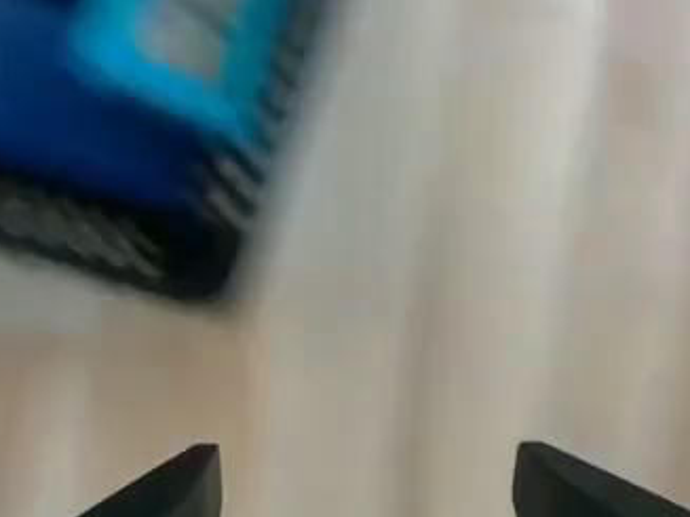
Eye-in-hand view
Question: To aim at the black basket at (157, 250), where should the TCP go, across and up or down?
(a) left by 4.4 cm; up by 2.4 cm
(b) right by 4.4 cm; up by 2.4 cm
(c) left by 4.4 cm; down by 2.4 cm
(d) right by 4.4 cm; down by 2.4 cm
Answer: a

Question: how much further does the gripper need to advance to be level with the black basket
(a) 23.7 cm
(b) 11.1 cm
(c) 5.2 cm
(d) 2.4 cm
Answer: c

